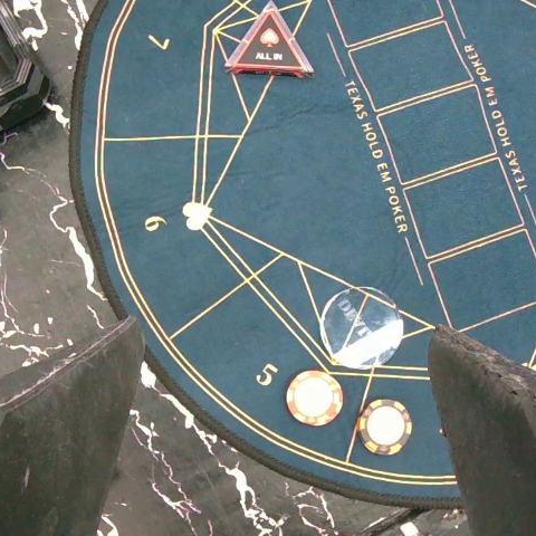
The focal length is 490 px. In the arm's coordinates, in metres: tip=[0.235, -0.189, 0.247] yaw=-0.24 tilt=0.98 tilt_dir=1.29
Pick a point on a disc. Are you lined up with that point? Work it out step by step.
Disc: at (316, 395)
Going straight down, the gripper lands at: (266, 324)
Error right in the picture: about 0.038 m
Error up in the picture: about -0.054 m
Picture right, in the arm's axes = (cos(yaw), sin(yaw)) = (cos(-0.24), sin(-0.24)) = (0.971, -0.238)
Picture up, in the arm's axes = (-sin(yaw), cos(yaw)) = (0.238, 0.971)
Move = error right * picture right + error up * picture up = 0.038 * (0.971, -0.238) + (-0.054) * (0.238, 0.971) = (0.024, -0.061) m
Goal = tip + move = (0.235, -0.189) + (0.024, -0.061) = (0.259, -0.250) m
Distance to move = sqrt(0.024^2 + (-0.061)^2) = 0.066 m
Lined up (within 0.02 m)? 0.066 >= 0.02, so no
